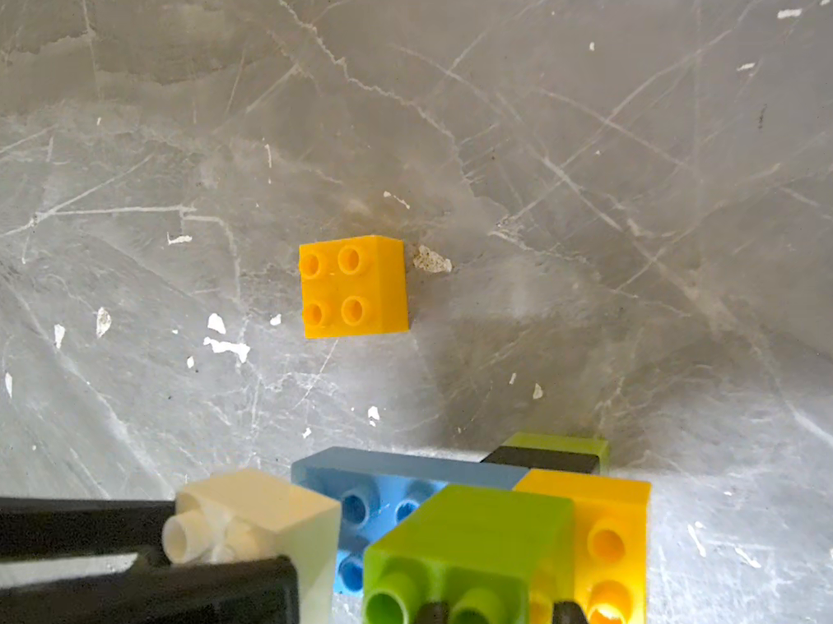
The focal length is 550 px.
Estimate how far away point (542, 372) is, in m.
0.177
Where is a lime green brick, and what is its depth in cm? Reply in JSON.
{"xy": [481, 552], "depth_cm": 9.2}
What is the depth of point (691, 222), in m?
0.162
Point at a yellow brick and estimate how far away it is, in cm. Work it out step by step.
Pixel: (355, 270)
Opposite edges: (301, 290), (405, 282)
Size in pixels = √((405 − 301)² + (290 − 282)²) = 104 px
True size ≈ 3.3 cm
Depth = focal length × true size / size in pixels = 550 × 3.3 / 104 = 17.5 cm
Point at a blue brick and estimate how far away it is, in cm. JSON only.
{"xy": [383, 483], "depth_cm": 13.6}
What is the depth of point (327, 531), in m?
0.126
